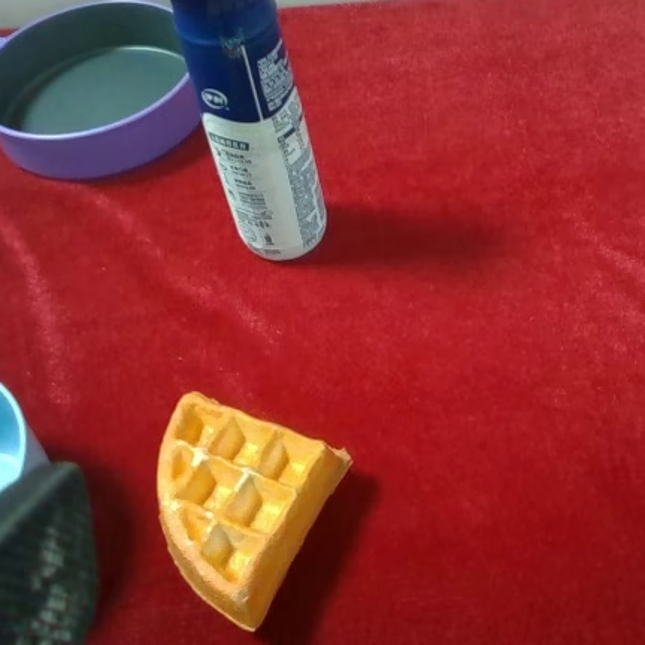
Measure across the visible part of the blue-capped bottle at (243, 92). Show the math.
True size ~ 4.6 cm
Edge pixels: (200, 107), (293, 76)
Size in pixels = sqrt((293 - 200)**2 + (107 - 76)**2) = 98 px
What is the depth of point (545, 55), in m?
0.603
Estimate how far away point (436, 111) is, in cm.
57.5
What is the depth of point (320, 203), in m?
0.491
